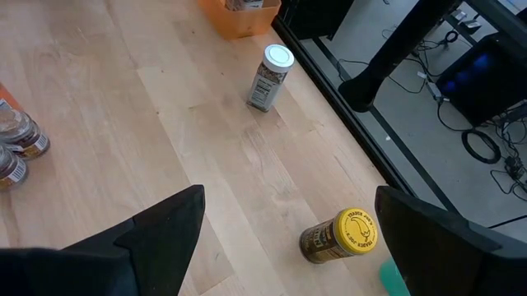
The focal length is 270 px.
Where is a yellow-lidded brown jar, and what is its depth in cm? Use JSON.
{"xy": [339, 235], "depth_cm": 27.8}
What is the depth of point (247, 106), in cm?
45.7
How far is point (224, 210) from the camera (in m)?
0.362
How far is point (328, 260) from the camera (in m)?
0.331
